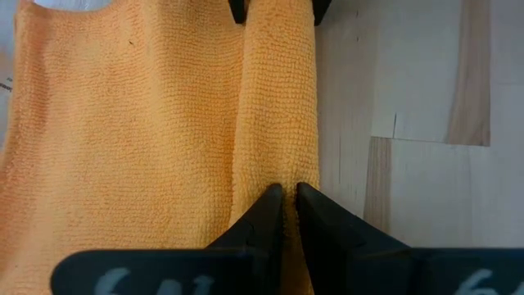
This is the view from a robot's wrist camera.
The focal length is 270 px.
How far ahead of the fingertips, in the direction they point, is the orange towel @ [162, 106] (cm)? 3.0cm
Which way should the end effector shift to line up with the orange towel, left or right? left
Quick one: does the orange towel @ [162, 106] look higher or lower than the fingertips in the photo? higher
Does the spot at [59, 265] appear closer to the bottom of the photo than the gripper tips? yes
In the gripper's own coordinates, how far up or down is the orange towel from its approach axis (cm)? 3.2cm up
